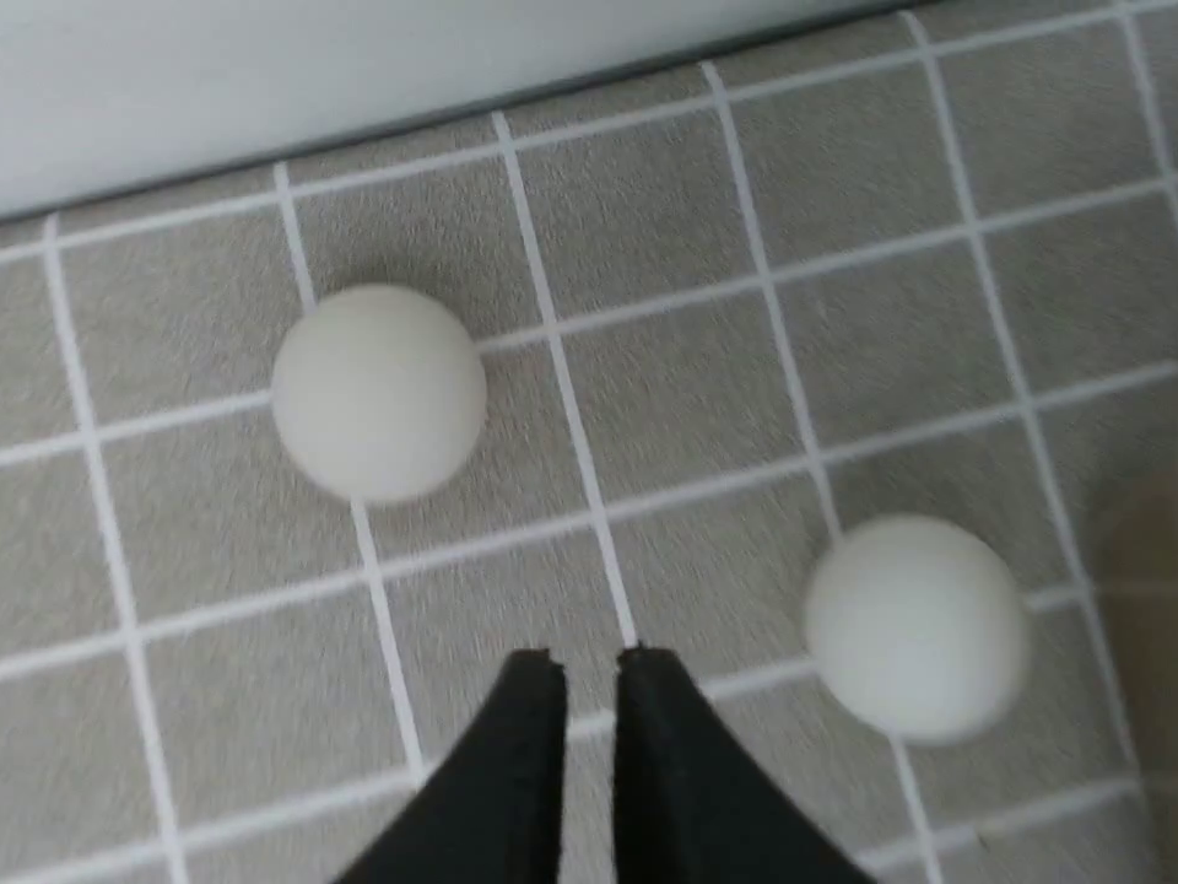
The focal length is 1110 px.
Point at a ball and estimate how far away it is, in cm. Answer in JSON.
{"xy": [381, 378], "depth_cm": 20.6}
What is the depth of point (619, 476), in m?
0.235
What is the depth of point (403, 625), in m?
0.228
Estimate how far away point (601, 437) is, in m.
0.236
